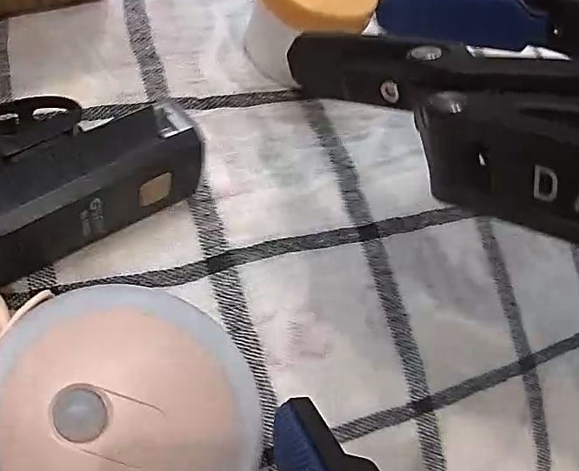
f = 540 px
real distance the checked cloth near (389,339) to the smooth dome near (120,427) - 9.4 cm.
real distance the surface at (509,245) to the surface at (67,159) - 16.4 cm.
real distance the surface at (513,117) to the surface at (349,78) - 5.6 cm.
real distance the surface at (259,360) to the surface at (185,139) - 6.5 cm.
depth at the smooth dome near (120,427) - 10.1 cm.
camera-to-checked cloth near (389,339) distance - 16.7 cm.
more distant of the surface at (513,117) / the surface at (509,245) - The surface at (509,245).
estimated depth of the surface at (349,78) - 12.8 cm.
